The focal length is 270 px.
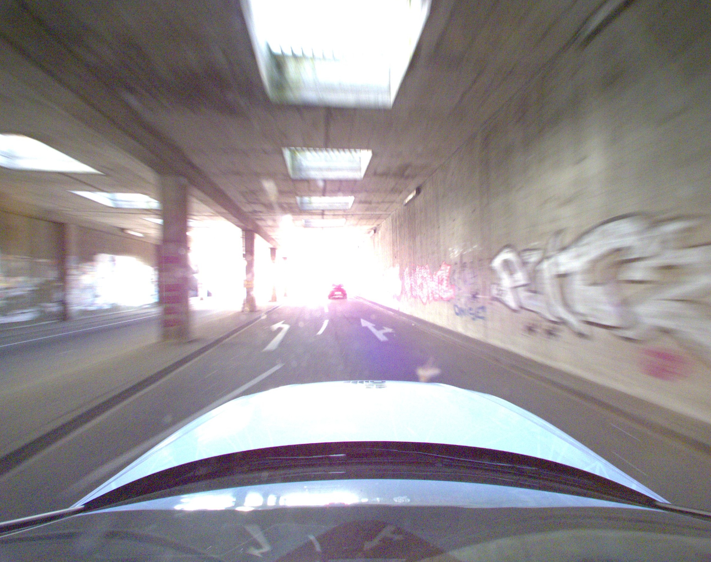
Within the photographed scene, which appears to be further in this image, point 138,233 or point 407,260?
point 138,233

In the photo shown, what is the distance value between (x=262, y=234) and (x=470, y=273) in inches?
508

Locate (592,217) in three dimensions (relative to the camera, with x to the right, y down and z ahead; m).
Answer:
(3.23, -0.85, 3.70)

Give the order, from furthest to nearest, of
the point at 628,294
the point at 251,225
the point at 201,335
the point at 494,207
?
1. the point at 251,225
2. the point at 201,335
3. the point at 494,207
4. the point at 628,294

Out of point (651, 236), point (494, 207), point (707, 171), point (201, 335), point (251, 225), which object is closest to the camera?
point (707, 171)

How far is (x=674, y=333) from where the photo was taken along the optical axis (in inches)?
113

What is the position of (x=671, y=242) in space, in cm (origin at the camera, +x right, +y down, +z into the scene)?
(336, -39, 288)

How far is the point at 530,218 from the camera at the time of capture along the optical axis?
4807mm

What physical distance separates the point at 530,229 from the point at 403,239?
24.1 ft

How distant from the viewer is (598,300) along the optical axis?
366cm

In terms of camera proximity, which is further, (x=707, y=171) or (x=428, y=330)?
(x=428, y=330)

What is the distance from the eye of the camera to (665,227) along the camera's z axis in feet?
9.61

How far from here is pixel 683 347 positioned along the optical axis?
282 centimetres

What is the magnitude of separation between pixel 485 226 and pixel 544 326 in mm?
2538

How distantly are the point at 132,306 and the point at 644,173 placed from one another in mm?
22516

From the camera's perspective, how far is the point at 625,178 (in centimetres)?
330

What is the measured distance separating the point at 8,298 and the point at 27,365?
8087 mm

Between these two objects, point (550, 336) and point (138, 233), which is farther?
point (138, 233)

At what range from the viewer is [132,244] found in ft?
55.5

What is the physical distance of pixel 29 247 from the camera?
35.8ft

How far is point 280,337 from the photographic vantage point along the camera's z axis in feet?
25.8

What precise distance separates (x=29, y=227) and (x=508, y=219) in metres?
17.5

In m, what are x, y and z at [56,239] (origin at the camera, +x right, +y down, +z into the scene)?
(-13.76, -1.78, 12.02)
